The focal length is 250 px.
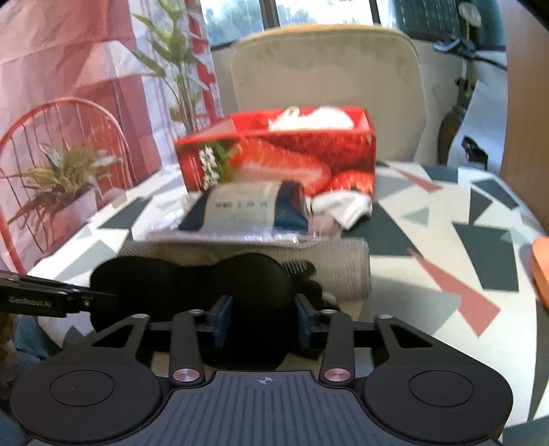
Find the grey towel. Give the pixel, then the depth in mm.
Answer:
[342,267], 208 mm

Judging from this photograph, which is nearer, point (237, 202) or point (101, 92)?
point (237, 202)

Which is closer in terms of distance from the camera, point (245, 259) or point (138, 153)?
point (245, 259)

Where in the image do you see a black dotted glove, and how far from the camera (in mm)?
[299,266], 217 mm

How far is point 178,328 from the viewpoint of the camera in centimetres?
7.8

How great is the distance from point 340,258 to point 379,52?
16.91 inches

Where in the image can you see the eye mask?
[191,284]

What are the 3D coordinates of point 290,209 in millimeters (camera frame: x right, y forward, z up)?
(32, 289, 35)

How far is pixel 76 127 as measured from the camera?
0.446 metres

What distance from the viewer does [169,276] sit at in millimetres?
198

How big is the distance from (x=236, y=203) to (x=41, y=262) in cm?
45.5

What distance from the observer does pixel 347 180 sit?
1.068 feet

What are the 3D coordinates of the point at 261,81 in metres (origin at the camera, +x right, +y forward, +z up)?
(-0.001, 0.484, 0.346)

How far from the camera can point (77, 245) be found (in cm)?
42.3

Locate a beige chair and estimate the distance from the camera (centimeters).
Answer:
[325, 68], 41.3 centimeters

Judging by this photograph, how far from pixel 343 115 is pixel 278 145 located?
0.149m

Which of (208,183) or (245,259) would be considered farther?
(208,183)

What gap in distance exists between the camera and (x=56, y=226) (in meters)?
0.449

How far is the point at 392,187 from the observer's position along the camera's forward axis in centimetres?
42.2

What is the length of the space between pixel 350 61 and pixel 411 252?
37.8 centimetres

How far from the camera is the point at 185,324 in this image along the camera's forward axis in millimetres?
81
